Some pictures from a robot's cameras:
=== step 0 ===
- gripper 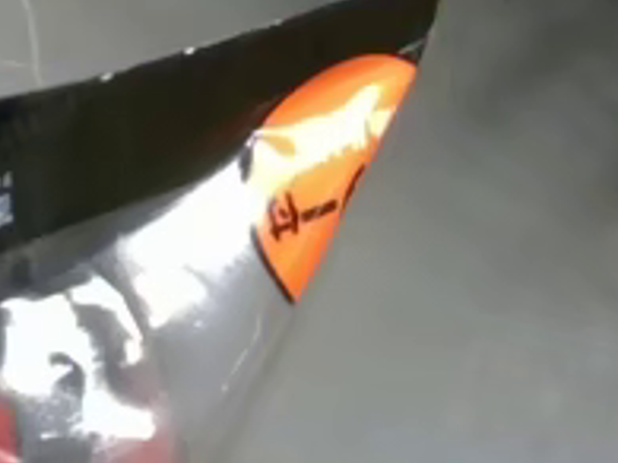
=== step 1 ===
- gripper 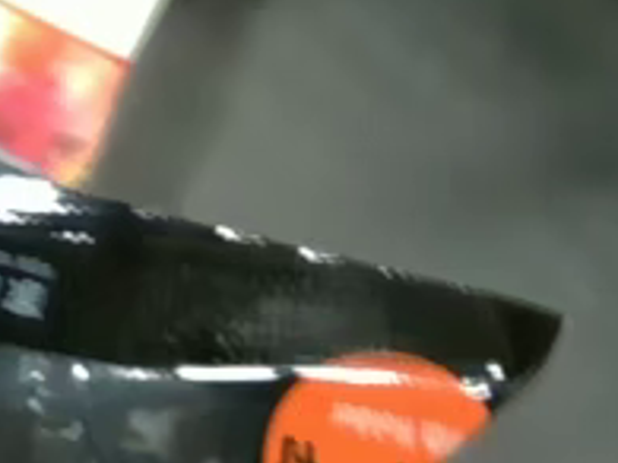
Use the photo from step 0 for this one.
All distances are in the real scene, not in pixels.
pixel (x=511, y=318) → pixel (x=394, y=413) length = 3 cm.
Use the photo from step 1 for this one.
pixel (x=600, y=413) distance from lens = 13 cm.
